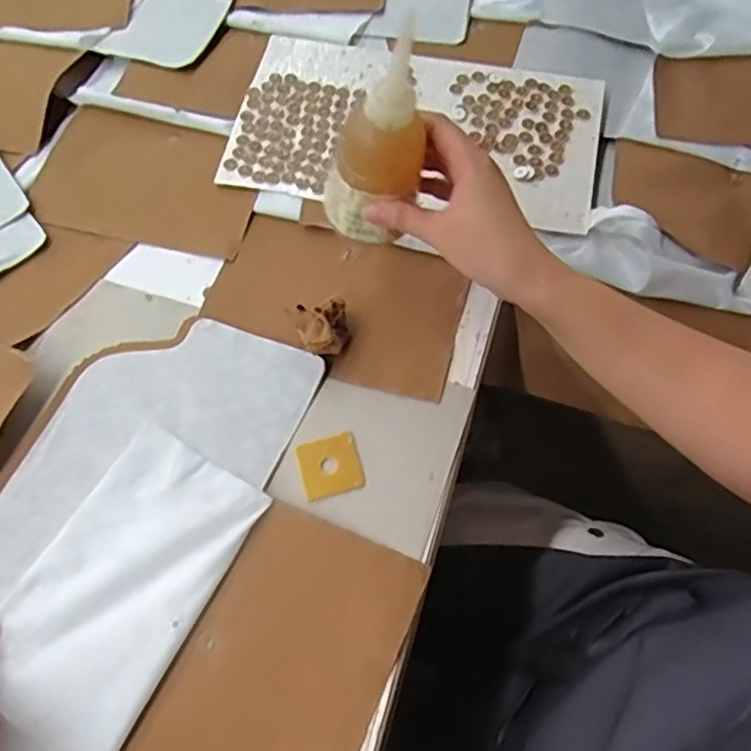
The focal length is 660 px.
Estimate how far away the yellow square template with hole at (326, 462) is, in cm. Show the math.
Edges: (300, 475), (360, 458)
Real size ≈ 4.5 cm
Apparent size = √((360 - 300)² + (475 - 458)²) = 62 px
Distance = focal length × real size / apparent size = 660 × 4.5 / 62 = 47.9 cm
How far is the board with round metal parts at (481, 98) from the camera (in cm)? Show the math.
Edges: (238, 110), (597, 157)
Real size ≈ 32.5 cm
Apparent size = √((597 - 238)² + (157 - 110)²) = 362 px
Distance = focal length × real size / apparent size = 660 × 32.5 / 362 = 59.3 cm
